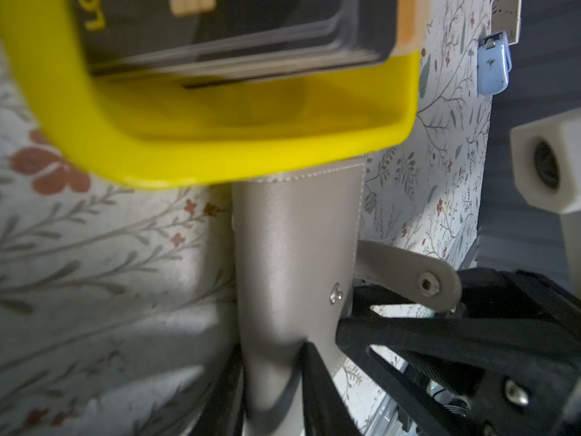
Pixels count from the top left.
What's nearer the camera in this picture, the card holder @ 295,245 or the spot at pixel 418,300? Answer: The card holder @ 295,245.
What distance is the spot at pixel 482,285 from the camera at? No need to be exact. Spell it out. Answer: Thirteen centimetres.
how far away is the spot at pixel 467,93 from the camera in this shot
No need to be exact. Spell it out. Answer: Thirty centimetres.
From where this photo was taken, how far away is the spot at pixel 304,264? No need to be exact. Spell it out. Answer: Eight centimetres.
